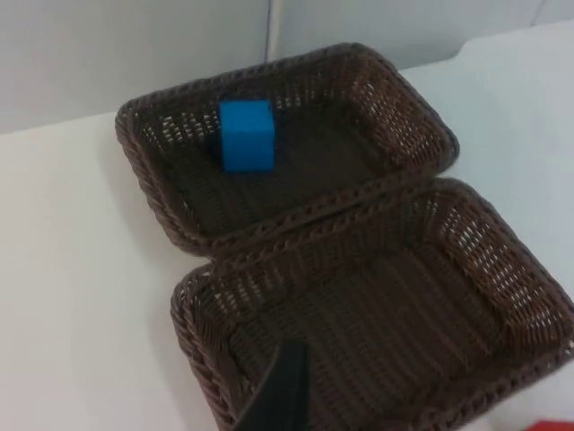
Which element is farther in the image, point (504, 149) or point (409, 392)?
point (504, 149)

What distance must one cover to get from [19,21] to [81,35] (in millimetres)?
54

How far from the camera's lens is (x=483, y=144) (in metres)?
0.635

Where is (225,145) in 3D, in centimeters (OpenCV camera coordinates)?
(-6.2, -7.7, 52.2)

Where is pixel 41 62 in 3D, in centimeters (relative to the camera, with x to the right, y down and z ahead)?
(-23.7, -15.5, 52.8)

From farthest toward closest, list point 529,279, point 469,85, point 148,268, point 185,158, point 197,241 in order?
1. point 469,85
2. point 185,158
3. point 148,268
4. point 529,279
5. point 197,241

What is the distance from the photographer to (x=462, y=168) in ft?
1.999

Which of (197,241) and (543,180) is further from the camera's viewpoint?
(543,180)

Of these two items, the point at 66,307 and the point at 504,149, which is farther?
the point at 504,149

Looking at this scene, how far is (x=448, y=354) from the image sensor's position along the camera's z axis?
46.6 cm

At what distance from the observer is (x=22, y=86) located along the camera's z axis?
541 mm

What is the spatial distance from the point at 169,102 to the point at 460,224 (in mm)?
298

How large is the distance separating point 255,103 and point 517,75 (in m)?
0.374

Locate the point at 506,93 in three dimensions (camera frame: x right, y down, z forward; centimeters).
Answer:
(26.8, -16.4, 69.0)

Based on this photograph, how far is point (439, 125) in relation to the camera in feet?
1.790

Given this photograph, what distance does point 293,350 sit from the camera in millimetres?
108

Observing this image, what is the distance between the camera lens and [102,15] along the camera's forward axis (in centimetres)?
51.4

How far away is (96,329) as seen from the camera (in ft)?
1.527

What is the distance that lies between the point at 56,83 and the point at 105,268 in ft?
0.654

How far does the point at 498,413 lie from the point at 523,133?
34.4 centimetres

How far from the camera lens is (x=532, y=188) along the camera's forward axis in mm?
602

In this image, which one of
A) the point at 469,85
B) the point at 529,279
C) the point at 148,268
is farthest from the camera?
the point at 469,85

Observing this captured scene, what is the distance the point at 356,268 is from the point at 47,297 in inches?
10.74
